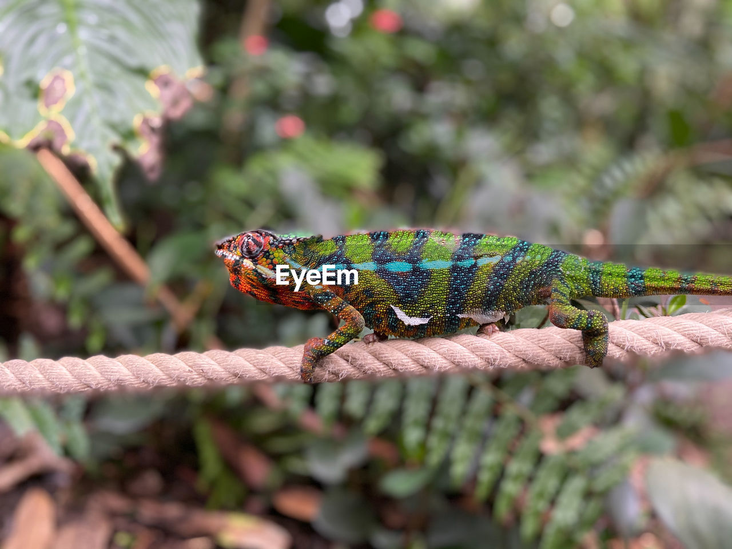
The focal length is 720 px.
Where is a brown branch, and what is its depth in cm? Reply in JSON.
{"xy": [114, 239], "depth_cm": 61.0}
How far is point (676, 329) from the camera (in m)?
0.32
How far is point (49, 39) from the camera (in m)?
0.42
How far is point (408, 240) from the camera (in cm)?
34.5
